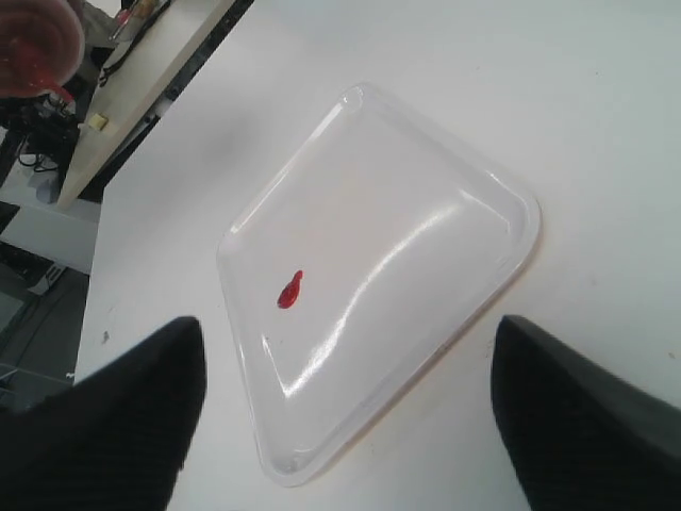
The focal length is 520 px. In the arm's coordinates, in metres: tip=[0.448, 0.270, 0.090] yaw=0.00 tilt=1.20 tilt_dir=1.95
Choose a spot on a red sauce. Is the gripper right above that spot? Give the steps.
Red sauce: pixel (289, 295)
Spot straight below the gripper: (554, 481)
Gap right in the picture: about -0.153 m
Gap up in the picture: about 0.144 m
Picture right, in the arm's axes = (cos(yaw), sin(yaw)) = (cos(0.00), sin(0.00)) = (1.000, 0.000)
Picture up, in the arm's axes = (-sin(yaw), cos(yaw)) = (0.000, 1.000)
Move = gap right * picture right + gap up * picture up = -0.153 * (1.000, 0.000) + 0.144 * (0.000, 1.000) = (-0.153, 0.144) m
Goal = tip + move = (0.448, 0.270) + (-0.153, 0.144) = (0.295, 0.414) m
Length of the move = sqrt((-0.153)^2 + 0.144^2) = 0.210 m
Lined up (within 0.02 m)? 0.210 >= 0.02, so no
